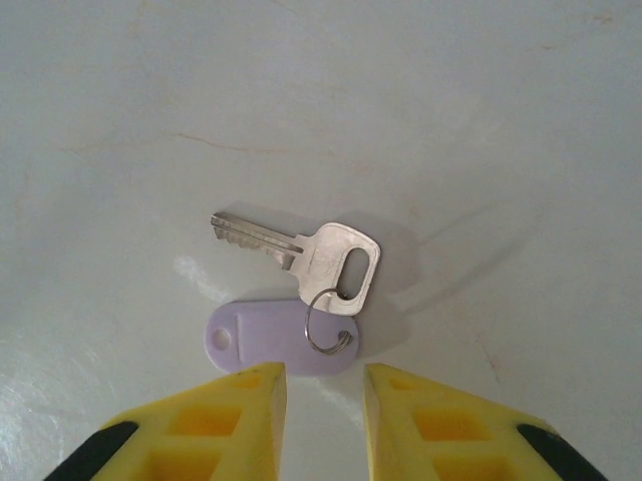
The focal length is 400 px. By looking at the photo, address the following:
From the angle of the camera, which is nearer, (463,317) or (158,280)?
(463,317)

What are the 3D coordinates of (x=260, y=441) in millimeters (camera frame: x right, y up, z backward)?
(-10, -33, -64)

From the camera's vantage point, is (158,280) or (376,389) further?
(158,280)

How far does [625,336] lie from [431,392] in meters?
0.06

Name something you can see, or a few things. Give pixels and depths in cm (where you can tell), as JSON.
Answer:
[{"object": "little split ring", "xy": [328, 329]}, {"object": "small flat silvery metal key", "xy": [301, 250], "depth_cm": 11.6}, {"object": "pale lilac oval plastic tag", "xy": [271, 339], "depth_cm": 12.1}]

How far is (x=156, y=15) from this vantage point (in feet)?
0.41

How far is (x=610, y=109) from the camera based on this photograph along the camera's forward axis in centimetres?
9.1

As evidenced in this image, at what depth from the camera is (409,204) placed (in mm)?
106

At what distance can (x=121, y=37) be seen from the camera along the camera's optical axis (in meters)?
0.13

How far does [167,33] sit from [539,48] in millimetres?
107

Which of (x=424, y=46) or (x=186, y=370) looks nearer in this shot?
(x=424, y=46)

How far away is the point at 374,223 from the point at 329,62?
0.153 feet

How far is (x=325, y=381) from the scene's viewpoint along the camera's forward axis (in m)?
0.12

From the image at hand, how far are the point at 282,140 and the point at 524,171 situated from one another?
6.5 centimetres

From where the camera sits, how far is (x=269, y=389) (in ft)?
0.25

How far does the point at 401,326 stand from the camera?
10.9cm

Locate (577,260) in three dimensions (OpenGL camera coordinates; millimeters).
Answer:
(63, -5, -96)

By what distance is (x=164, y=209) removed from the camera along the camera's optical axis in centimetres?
12.9
